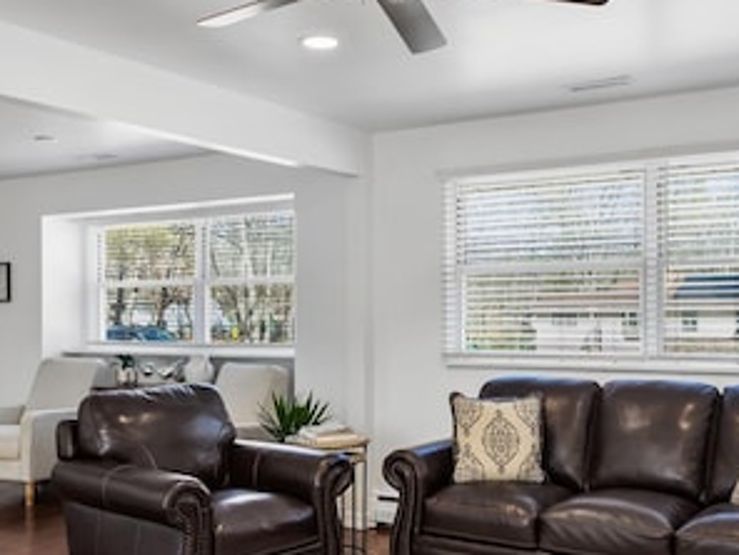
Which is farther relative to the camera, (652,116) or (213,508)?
(652,116)

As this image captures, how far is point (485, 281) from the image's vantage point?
5591 millimetres

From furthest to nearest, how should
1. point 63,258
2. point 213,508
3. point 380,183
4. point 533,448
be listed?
point 63,258 → point 380,183 → point 533,448 → point 213,508

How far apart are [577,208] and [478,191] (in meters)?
0.64

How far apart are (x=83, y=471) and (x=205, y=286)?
3.38 metres

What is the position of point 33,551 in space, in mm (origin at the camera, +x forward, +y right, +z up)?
(5089, -1847, -1508)

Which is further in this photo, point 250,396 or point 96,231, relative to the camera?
point 96,231

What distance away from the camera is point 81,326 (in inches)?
314

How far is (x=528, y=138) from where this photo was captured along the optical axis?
540 cm

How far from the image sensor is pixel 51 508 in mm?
6288

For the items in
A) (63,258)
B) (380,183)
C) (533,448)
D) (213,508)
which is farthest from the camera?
(63,258)

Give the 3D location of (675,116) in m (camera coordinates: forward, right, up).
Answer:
(4.91, 1.63, 0.85)

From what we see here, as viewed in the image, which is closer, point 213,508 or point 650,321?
point 213,508

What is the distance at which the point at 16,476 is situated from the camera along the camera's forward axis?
6.35 m

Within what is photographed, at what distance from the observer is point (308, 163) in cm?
542

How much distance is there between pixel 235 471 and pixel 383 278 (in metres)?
1.85

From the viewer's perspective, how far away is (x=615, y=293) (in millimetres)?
5134

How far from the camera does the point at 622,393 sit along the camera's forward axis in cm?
452

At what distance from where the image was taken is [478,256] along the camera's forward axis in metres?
5.62

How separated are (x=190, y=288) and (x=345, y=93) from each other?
2987 millimetres

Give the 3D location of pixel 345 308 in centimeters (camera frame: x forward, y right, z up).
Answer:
(585, -15, -20)

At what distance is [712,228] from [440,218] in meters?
1.62

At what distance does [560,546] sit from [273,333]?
11.3ft
